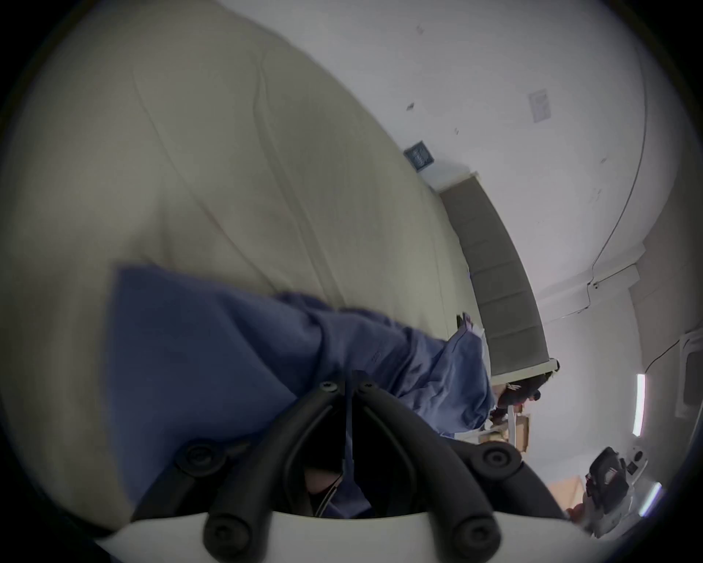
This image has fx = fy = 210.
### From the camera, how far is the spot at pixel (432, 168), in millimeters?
1134 millimeters

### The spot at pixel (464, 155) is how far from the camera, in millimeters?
1022 millimeters

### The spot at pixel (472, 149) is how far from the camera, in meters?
0.975 meters

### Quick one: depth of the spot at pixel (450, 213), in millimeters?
1084 millimeters

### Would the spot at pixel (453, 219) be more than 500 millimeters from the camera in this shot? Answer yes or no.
yes

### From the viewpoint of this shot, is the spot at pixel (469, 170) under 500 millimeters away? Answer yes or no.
no

